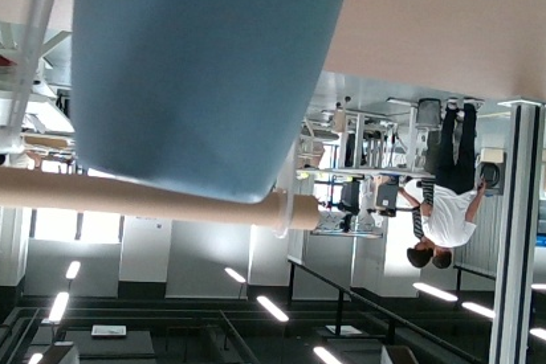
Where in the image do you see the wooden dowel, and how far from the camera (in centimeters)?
(37,187), 17 cm
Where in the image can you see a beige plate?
not visible
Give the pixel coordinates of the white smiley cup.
not in this picture
